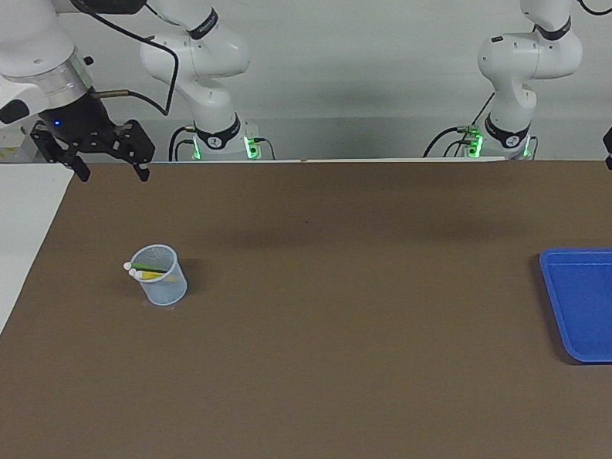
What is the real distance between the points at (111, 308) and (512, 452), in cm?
83.4
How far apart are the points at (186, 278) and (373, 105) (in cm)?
113.7
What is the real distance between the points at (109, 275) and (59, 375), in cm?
22.5
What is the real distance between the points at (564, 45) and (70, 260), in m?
1.223
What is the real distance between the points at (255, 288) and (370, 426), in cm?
38.0
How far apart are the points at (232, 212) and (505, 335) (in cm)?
68.2
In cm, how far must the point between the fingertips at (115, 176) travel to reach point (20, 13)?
28.1
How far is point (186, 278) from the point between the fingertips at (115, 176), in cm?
33.2
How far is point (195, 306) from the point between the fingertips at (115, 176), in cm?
35.0
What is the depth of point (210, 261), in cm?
105.3
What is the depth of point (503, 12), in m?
1.583
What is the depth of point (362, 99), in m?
1.842
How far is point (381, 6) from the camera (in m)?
1.547
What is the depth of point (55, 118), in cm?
58.1
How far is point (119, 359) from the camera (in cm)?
92.0
